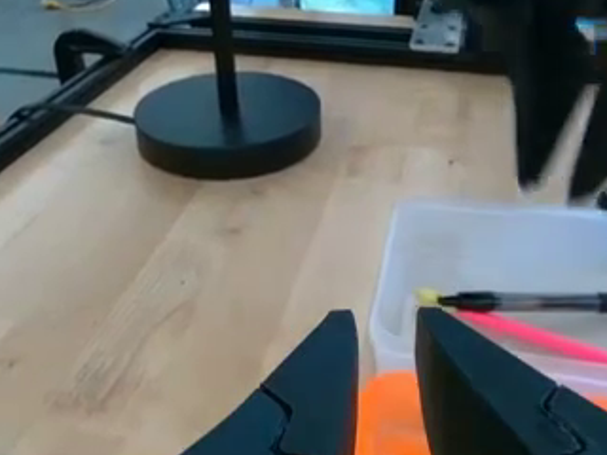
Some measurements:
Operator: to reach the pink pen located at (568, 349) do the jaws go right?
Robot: Yes.
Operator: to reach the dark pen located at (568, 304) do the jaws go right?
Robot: Yes.
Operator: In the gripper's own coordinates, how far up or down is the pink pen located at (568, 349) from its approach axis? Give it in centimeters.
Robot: 11.4 cm down.
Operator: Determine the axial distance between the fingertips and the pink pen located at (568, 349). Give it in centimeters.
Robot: Approx. 17.6 cm.
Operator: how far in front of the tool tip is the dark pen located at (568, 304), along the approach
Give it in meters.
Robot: Approx. 0.209 m.
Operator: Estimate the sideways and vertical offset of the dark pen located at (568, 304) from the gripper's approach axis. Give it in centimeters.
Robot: 12.4 cm right and 10.5 cm down.
